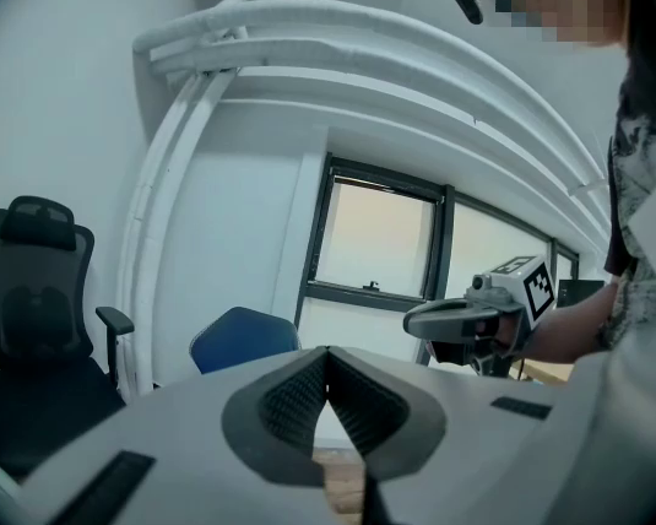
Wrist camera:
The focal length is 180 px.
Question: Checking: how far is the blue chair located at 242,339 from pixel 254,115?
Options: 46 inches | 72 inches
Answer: 46 inches

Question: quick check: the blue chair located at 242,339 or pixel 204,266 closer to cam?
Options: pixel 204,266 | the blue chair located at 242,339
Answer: the blue chair located at 242,339

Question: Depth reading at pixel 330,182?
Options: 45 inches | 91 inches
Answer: 45 inches

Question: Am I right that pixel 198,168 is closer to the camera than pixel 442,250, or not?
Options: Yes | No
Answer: Yes

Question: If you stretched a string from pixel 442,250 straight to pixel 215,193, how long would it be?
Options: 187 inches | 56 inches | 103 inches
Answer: 56 inches

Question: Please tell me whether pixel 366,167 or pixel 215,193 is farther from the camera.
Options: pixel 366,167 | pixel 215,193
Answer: pixel 366,167

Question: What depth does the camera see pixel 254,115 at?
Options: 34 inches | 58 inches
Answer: 34 inches

